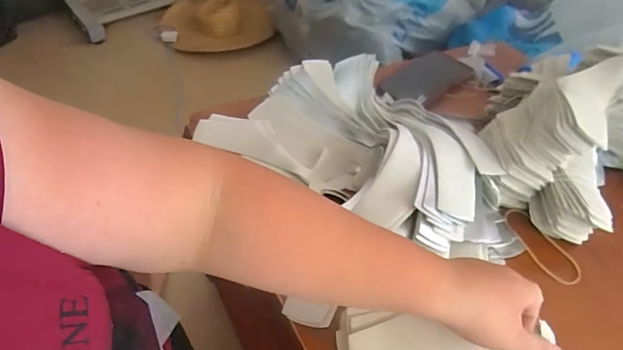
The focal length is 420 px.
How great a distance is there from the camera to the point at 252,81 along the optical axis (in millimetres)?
1438

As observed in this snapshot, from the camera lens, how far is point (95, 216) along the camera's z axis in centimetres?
22.1

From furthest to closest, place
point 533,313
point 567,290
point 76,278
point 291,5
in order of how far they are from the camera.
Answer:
1. point 291,5
2. point 567,290
3. point 533,313
4. point 76,278

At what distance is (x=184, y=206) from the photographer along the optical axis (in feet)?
0.859

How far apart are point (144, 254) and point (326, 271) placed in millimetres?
129

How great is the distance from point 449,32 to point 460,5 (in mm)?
74

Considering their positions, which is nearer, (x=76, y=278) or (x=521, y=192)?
(x=76, y=278)

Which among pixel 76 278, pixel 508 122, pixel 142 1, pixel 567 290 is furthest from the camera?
pixel 142 1

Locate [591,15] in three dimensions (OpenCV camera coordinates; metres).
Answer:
(0.659, -0.377, 1.121)

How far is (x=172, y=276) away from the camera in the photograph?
87.0cm

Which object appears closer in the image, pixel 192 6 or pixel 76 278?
pixel 76 278

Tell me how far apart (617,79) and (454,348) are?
0.366m

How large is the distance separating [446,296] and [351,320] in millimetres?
99

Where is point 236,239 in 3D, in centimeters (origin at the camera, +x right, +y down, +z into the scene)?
(-5.3, 4.5, 28.3)

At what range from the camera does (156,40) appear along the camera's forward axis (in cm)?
143.8

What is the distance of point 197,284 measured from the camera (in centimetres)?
87.3

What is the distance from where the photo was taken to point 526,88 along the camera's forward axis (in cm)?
60.9

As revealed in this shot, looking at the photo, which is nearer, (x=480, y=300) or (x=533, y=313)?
(x=480, y=300)

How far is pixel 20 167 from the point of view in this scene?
0.623ft

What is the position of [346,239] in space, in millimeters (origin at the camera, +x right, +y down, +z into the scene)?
(24, 46, 303)

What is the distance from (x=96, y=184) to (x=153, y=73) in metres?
1.342

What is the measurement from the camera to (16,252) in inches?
7.44

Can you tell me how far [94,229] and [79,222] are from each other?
11mm
